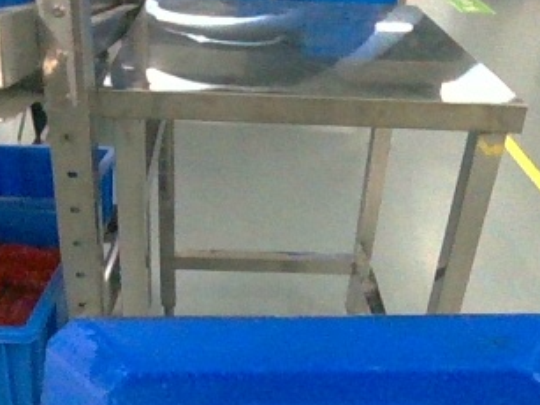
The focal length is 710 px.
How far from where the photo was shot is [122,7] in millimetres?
1350

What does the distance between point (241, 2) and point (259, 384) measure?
1.444 meters

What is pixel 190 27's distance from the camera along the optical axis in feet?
4.054

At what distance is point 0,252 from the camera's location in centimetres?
124.1

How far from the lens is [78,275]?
948 millimetres

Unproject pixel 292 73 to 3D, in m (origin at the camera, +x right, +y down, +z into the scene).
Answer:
(0.030, -0.180, 1.024)

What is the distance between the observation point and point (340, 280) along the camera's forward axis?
2.048m

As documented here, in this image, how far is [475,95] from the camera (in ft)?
3.172

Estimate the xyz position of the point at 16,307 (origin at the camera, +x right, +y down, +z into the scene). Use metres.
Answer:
(-0.415, 0.172, 1.131)

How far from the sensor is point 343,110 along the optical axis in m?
0.940

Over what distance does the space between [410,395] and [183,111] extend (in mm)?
875

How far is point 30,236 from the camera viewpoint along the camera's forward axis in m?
1.307

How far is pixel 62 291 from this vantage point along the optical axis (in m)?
1.026

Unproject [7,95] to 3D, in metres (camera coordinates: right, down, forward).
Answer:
(-0.287, -0.116, 0.771)

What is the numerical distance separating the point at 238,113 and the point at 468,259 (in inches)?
15.78
